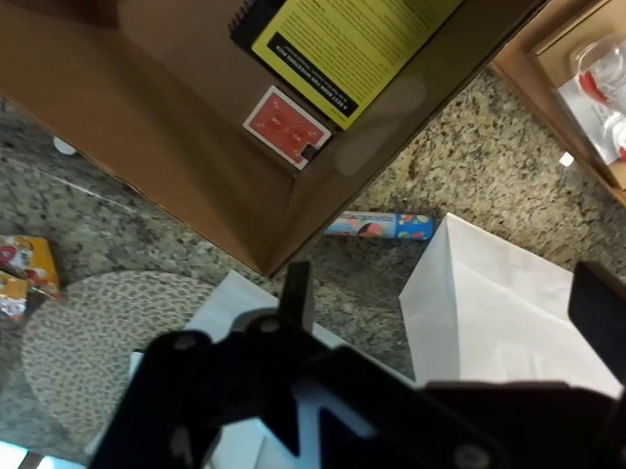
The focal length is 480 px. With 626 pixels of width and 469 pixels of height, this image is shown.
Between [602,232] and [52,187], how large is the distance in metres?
0.714

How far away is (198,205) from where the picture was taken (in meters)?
0.431

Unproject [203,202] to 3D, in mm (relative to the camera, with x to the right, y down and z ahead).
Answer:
(-97, -28, 439)

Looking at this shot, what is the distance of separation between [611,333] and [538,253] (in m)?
0.604

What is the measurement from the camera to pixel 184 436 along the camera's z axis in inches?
3.36

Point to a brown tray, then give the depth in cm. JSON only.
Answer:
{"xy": [536, 81], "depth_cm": 55.9}

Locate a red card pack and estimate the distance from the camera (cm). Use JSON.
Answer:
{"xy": [287, 127], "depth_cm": 59.9}

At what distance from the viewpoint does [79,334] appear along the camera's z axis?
2.178 ft

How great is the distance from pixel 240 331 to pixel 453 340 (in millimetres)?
307

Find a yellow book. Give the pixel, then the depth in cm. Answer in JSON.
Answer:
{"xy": [353, 49], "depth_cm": 52.6}

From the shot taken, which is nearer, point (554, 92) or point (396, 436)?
point (396, 436)

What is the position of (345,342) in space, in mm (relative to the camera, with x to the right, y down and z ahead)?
(44, 144, 635)

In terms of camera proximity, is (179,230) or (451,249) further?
(179,230)

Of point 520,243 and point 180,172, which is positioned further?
point 520,243

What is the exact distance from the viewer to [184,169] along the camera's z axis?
461 mm

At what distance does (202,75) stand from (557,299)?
0.502 m

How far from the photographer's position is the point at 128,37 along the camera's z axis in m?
0.581

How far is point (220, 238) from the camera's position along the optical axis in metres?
0.413

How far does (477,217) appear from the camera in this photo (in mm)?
660

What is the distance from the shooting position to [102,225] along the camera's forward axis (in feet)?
1.895
